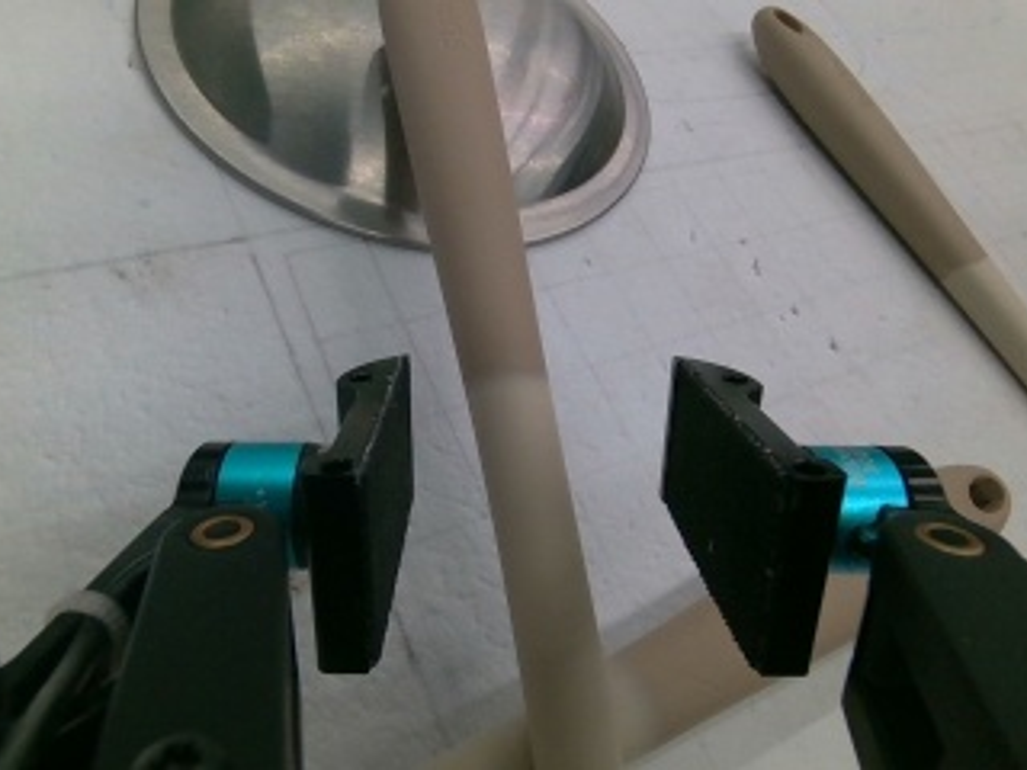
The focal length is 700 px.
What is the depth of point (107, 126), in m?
0.162
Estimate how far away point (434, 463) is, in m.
0.144
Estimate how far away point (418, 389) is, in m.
0.152
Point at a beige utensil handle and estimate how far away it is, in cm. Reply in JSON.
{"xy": [438, 113], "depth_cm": 10.0}
